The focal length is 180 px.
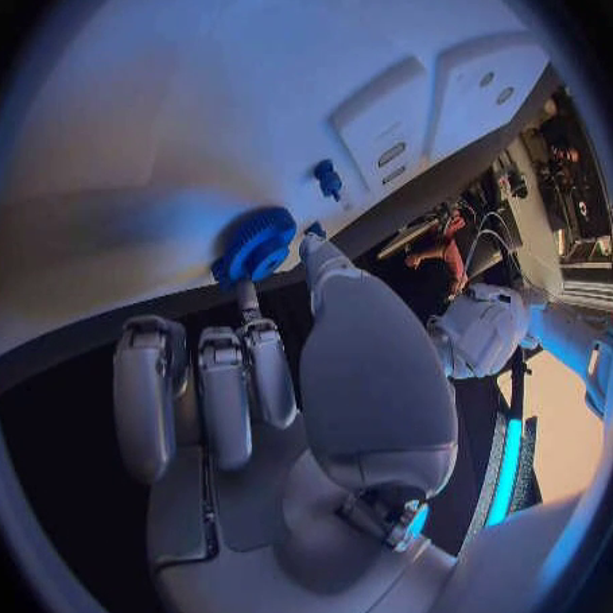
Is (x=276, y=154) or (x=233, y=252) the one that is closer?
(x=276, y=154)

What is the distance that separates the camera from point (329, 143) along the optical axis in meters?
0.085

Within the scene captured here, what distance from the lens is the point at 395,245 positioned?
4.684ft

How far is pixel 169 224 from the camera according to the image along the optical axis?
0.073m

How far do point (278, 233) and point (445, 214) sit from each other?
4.725ft

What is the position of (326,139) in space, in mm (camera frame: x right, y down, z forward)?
(11, -72, 82)

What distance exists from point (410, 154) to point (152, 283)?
0.723 ft

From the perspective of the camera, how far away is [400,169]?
0.439 feet

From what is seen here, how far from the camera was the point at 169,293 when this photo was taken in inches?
5.50

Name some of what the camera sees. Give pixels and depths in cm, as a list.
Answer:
- gear (252, 247): 12.0 cm

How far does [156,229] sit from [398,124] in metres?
0.140

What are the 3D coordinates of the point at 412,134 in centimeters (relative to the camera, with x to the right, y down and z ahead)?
(7.4, -9.5, 9.2)

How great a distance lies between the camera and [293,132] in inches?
2.68

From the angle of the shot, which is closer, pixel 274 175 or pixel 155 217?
pixel 155 217

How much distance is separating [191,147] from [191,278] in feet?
0.380

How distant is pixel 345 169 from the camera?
115 mm

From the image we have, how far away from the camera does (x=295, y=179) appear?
0.103m

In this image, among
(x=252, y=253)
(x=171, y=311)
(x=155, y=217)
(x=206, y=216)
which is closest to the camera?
(x=155, y=217)
